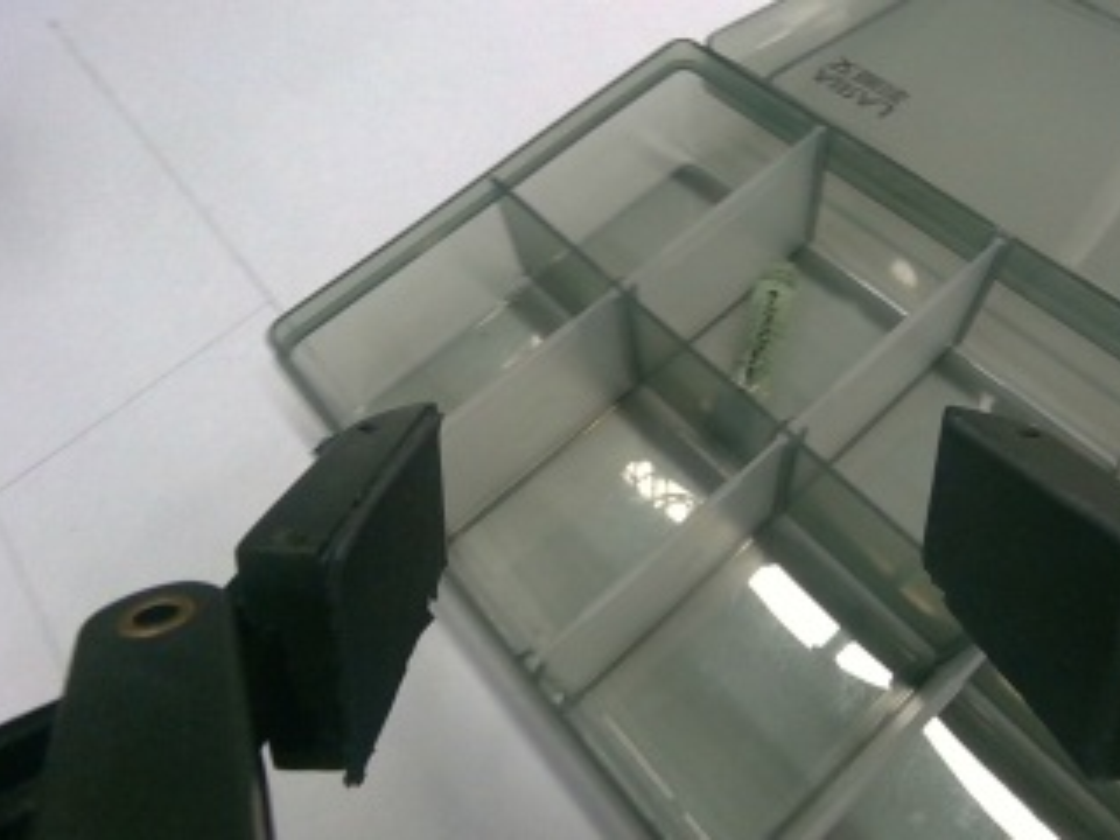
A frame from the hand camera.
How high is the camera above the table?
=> approximately 6.8 inches
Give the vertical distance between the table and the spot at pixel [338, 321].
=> approximately 1.4 inches
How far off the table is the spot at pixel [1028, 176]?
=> approximately 0.0 inches
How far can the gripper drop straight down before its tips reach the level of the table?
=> approximately 2.7 inches
